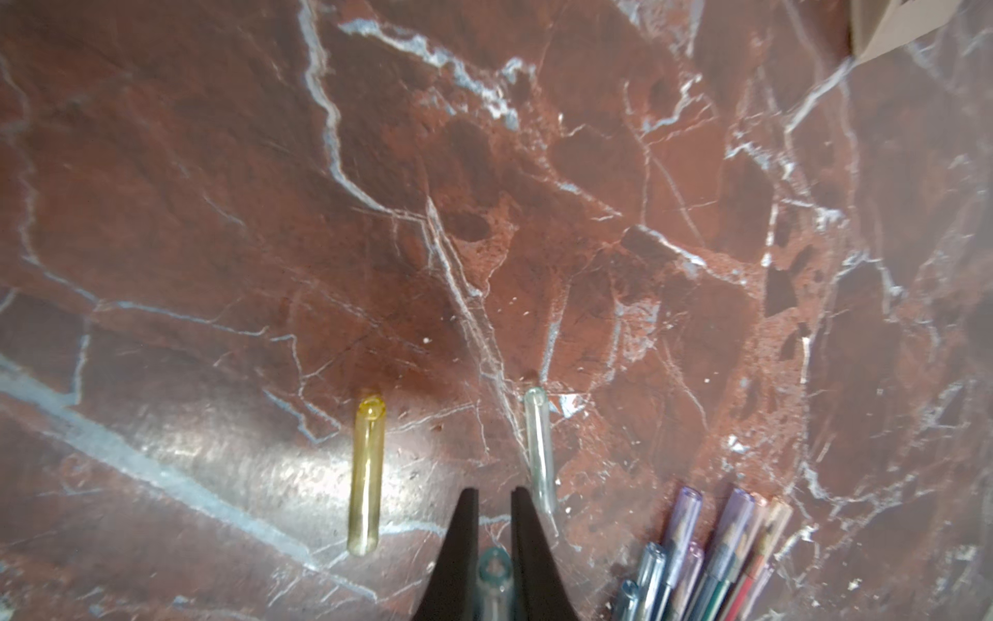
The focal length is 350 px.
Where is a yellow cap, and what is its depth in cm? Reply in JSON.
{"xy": [367, 472], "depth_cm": 11.2}
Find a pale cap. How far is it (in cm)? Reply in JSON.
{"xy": [539, 452], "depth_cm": 13.4}
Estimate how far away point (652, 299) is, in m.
0.148
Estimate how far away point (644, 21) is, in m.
0.124
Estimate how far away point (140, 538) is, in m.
0.097
